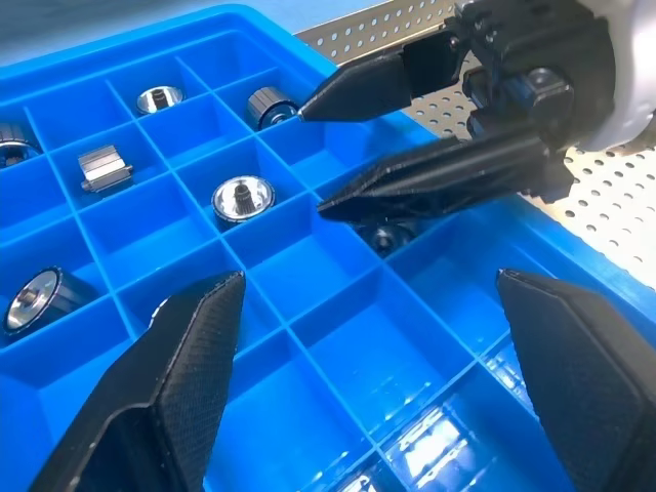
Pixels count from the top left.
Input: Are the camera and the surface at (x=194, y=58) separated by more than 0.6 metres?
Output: Nope.
